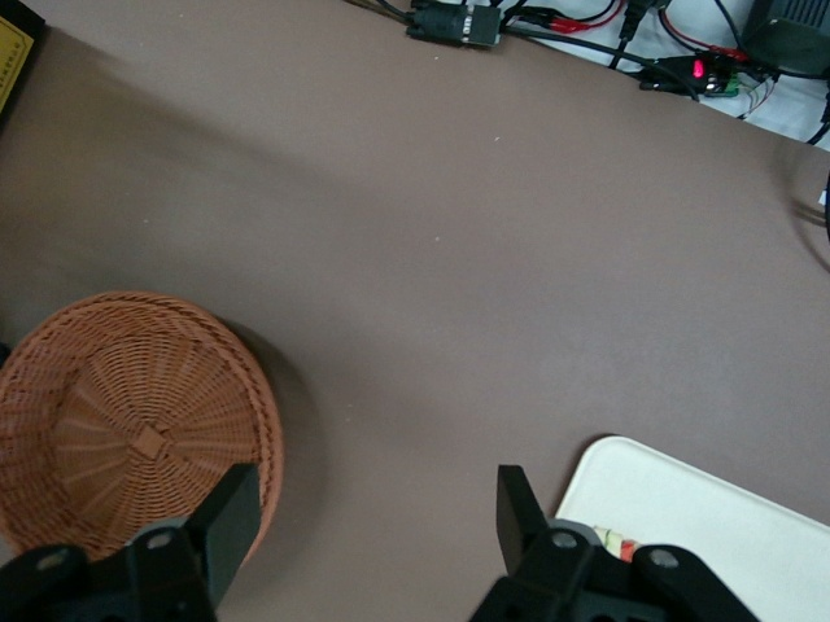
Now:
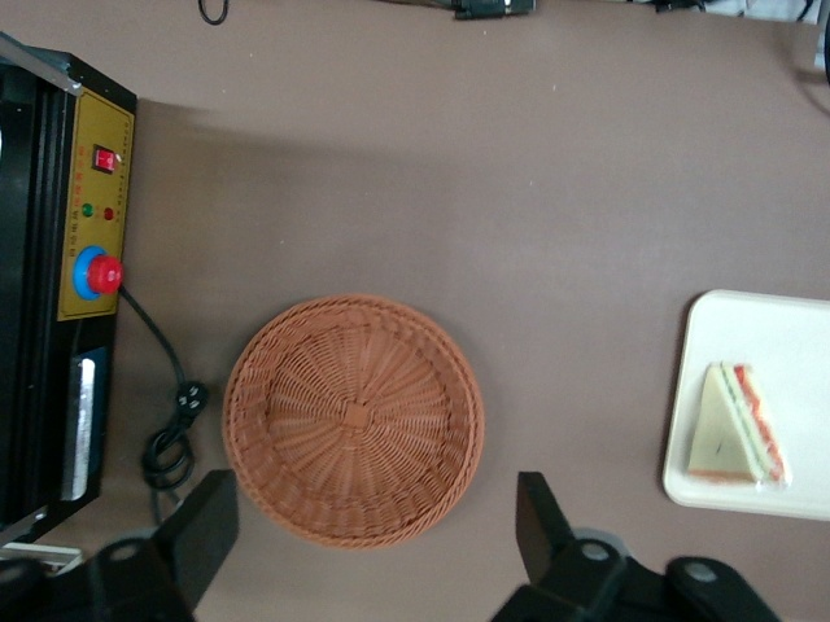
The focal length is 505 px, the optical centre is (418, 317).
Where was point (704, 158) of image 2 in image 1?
[655, 272]
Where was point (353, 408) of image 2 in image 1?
[148, 432]
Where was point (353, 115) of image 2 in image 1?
[265, 107]
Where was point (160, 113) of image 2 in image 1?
[69, 47]
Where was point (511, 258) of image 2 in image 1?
[389, 318]
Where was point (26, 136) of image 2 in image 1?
out of view
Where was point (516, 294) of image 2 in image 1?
[382, 363]
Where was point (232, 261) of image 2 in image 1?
[88, 225]
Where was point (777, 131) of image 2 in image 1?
[754, 266]
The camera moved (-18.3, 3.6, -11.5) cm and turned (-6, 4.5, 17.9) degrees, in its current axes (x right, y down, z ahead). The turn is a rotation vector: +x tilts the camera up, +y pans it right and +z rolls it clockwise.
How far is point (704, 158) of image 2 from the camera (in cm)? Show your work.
Match in image 1: (655, 272)
Lens distortion: small
With the camera's turn undone = (655, 272) rotated by (6, -4.5, -17.9) degrees = (581, 157)
Parallax in x = 581 - 704 = -123 px
Pixels from centre = 581 - 418 = 163 px
Depth = (focal length · move right - pixels from centre · move ahead) / parallax = (505 · (-18.3) - 163 · (-11.5)) / (-123) = (-9241.5 - (-1874.5)) / (-123) = -7367 / (-123) = 59.9 cm
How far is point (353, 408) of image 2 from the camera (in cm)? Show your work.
Match in image 1: (148, 432)
Lens distortion: small
With the camera's turn undone = (148, 432) rotated by (6, -4.5, -17.9) degrees = (146, 466)
Parallax in x = 146 - 353 = -207 px
Pixels from centre = 146 - 418 = -272 px
Depth = (focal length · move right - pixels from centre · move ahead) / parallax = (505 · (-18.3) - (-272) · (-11.5)) / (-207) = (-9241.5 - 3128) / (-207) = -12369.5 / (-207) = 59.8 cm
